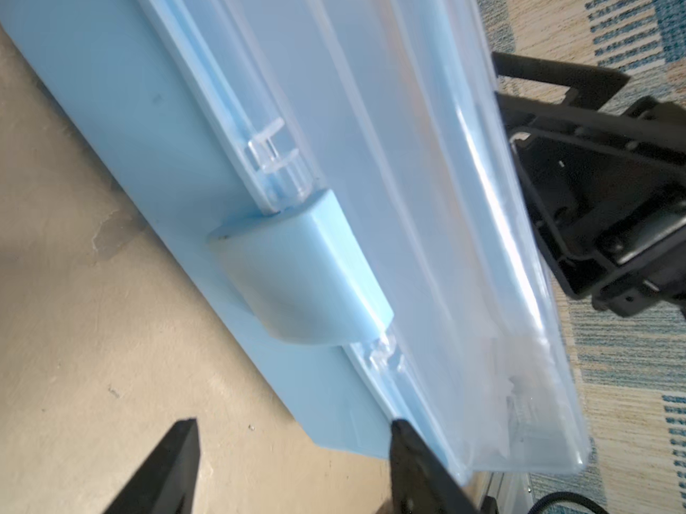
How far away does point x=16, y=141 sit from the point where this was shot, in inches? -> 4.4 in.
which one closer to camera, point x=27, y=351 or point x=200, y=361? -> Point x=27, y=351.
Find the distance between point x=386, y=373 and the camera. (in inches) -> 5.5 in.
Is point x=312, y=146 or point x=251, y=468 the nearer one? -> Point x=312, y=146.
